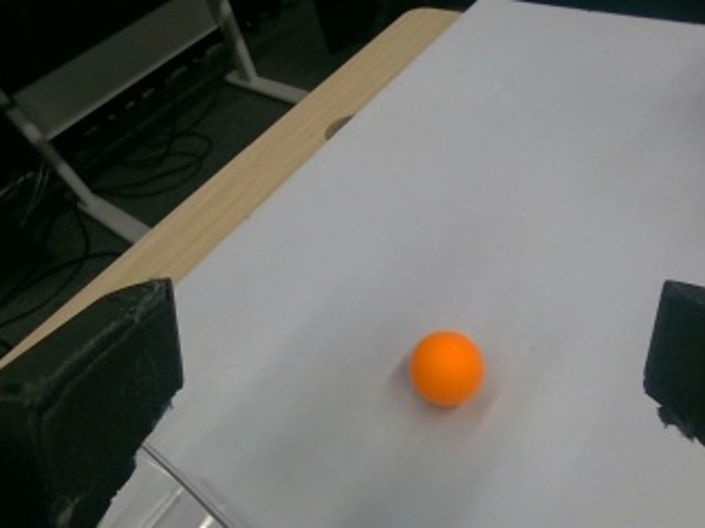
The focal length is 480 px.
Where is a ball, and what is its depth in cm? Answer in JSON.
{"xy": [448, 366], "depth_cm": 25.2}
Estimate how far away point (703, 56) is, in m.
0.428
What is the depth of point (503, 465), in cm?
25.1
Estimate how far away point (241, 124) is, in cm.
179.4
